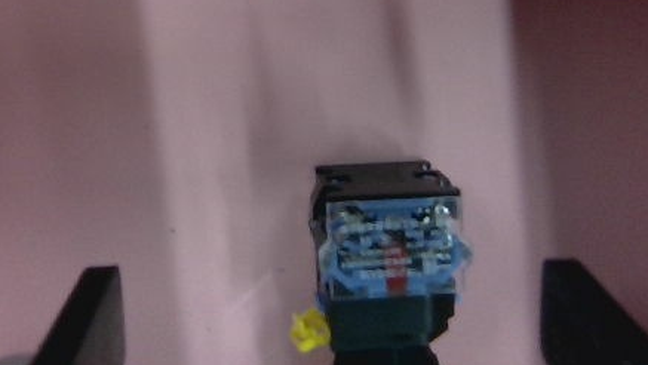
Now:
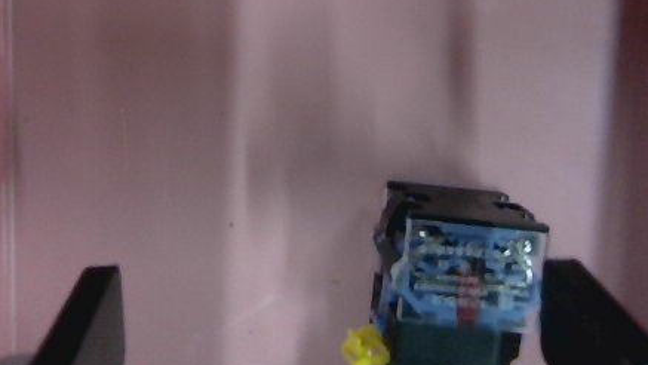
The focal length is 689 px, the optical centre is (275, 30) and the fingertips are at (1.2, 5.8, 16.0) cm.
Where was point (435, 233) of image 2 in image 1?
[355, 212]
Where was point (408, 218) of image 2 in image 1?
[327, 202]
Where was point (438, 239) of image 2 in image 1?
[358, 217]
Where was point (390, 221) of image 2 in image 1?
[315, 207]
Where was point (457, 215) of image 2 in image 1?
[373, 192]
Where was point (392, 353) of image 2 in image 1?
[332, 331]
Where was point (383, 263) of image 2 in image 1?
[316, 247]
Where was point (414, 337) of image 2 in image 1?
[350, 313]
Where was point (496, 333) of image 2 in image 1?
[426, 296]
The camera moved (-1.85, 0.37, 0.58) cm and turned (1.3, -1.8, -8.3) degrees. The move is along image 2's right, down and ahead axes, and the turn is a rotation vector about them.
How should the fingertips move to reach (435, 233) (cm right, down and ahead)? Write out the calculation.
Same point in image 1: (355, 212)
Lens distortion: small
With the camera's turn undone = (355, 212) rotated by (-1.3, 1.8, 8.3) degrees = (349, 241)
Disparity in x = 349 − 435 = -86 px
Pixels from centre = 349 − 275 = 74 px
Depth = (focal length × move right − pixels from centre × move ahead) ÷ disparity = (689 × (-1.85) − 74 × 0.58) ÷ (-86) = (-1274.65 − 42.92) ÷ (-86) = -1317.57 ÷ (-86) = 15.3 cm
Right of the camera = (x − centre x) × depth ÷ focal length = (435 − 275) × 15.3 ÷ 689 = 3.6 cm
Down from the camera = (y − centre y) × depth ÷ focal length = (233 − 30) × 15.3 ÷ 689 = 4.5 cm
From the fingertips = (right, down, depth) − fingertips = (3.6, 4.5, 15.3) − (1.2, 5.8, 16.0) = (2.4, -1.3, -0.7) cm
Between the fingers? maybe
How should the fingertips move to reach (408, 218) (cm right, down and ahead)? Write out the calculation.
Same point in image 1: (327, 202)
Lens distortion: small
With the camera's turn undone = (327, 202) rotated by (-1.3, 1.8, 8.3) degrees = (322, 226)
Disparity in x = 322 − 408 = -86 px
Pixels from centre = 322 − 275 = 47 px
Depth = (focal length × move right − pixels from centre × move ahead) ÷ disparity = (689 × (-1.85) − 47 × 0.58) ÷ (-86) = (-1274.65 − 27.26) ÷ (-86) = -1301.91 ÷ (-86) = 15.1 cm
Right of the camera = (x − centre x) × depth ÷ focal length = (408 − 275) × 15.1 ÷ 689 = 2.9 cm
Down from the camera = (y − centre y) × depth ÷ focal length = (218 − 30) × 15.1 ÷ 689 = 4.1 cm
From the fingertips = (right, down, depth) − fingertips = (2.9, 4.1, 15.1) − (1.2, 5.8, 16.0) = (1.7, -1.7, -0.9) cm
Between the fingers? maybe
